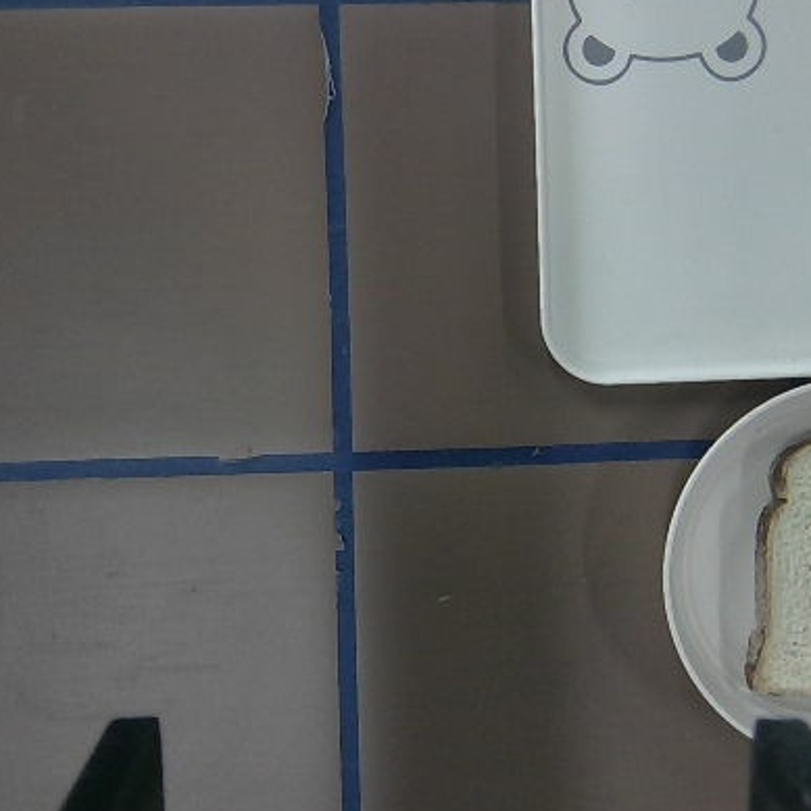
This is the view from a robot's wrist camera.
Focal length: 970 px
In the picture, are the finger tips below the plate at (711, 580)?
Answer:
Yes.
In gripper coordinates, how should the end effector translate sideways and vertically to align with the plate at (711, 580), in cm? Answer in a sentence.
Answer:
To line the gripper up with the plate at (711, 580) in its own frame, it should move 16.2 centimeters right and 7.8 centimeters down.
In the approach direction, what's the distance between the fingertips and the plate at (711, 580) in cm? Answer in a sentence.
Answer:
The forward distance from the fingertips along the gripper's pointing direction to the plate at (711, 580) is 34.1 centimeters.
